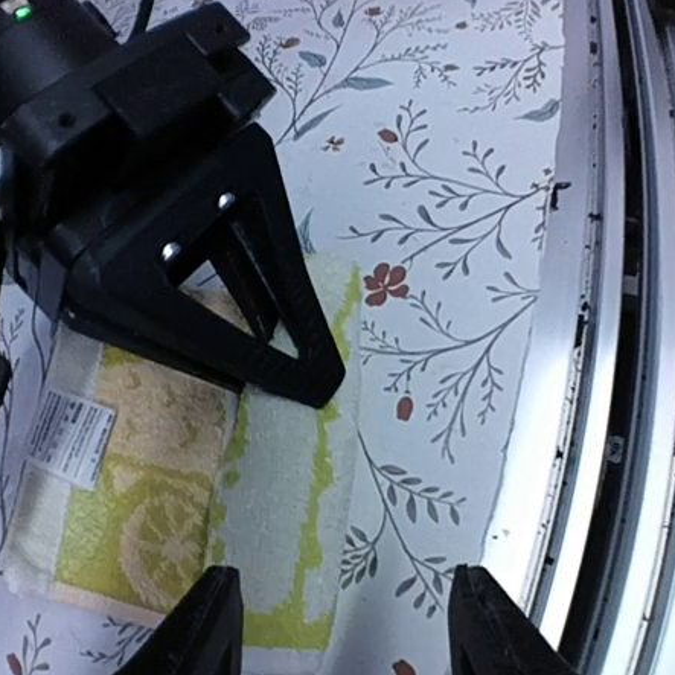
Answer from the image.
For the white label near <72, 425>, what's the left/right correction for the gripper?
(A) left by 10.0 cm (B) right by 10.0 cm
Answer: A
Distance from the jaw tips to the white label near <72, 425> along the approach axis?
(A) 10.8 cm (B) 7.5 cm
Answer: B
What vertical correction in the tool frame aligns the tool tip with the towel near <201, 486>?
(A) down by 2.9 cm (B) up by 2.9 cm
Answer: A
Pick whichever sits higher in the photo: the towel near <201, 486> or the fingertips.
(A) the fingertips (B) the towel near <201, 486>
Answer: B
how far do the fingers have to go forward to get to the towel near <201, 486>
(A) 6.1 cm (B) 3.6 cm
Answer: A
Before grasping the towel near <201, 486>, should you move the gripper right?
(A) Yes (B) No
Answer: B
